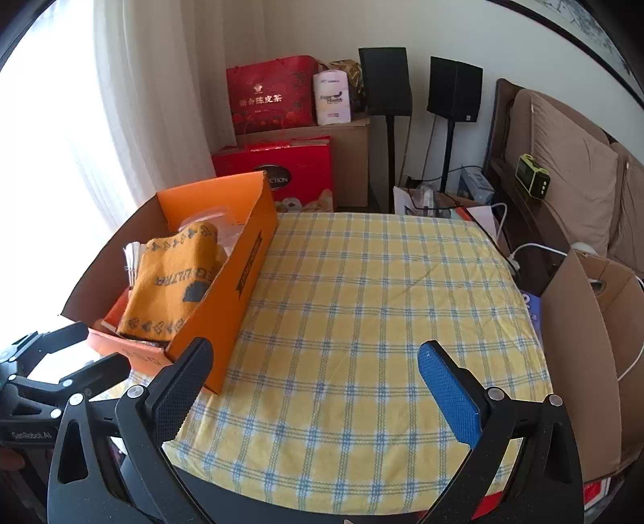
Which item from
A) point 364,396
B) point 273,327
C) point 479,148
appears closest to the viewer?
point 364,396

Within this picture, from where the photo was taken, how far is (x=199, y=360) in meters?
0.086

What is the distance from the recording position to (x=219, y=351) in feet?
0.694

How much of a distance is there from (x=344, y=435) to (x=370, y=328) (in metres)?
0.117

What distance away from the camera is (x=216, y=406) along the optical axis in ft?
0.662

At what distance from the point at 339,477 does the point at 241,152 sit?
2.190 feet

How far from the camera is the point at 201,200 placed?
388mm

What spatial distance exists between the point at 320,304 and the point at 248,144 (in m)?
0.545

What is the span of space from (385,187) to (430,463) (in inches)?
38.33

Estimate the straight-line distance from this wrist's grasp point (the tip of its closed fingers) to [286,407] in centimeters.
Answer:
12.0

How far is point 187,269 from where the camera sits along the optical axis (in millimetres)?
222

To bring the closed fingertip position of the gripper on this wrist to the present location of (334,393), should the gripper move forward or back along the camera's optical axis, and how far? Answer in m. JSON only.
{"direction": "forward", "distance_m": 0.079}

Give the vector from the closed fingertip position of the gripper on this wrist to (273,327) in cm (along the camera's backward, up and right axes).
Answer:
(-13.9, -3.1, -4.8)

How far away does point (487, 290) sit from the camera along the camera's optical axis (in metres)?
0.269

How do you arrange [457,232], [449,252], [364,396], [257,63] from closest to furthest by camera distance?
[364,396] < [449,252] < [457,232] < [257,63]

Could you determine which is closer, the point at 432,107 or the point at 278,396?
the point at 278,396

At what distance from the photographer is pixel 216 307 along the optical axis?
0.652 feet

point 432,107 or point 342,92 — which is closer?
point 342,92

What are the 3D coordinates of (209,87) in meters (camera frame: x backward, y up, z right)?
(-0.498, 0.492, -0.291)

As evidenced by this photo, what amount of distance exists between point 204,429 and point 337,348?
159 millimetres

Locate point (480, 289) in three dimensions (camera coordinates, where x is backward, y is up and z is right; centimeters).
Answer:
(-27.2, -2.8, 21.7)

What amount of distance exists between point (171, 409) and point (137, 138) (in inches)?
17.89

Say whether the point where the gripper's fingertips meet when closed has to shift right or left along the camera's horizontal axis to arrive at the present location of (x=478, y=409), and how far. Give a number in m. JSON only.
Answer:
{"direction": "right", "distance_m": 0.049}

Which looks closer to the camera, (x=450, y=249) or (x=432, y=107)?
(x=450, y=249)

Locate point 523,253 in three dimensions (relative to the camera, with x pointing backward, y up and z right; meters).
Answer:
(-0.436, 0.033, 0.498)

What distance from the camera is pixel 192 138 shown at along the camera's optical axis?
1.452ft

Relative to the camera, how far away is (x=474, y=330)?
0.233 m
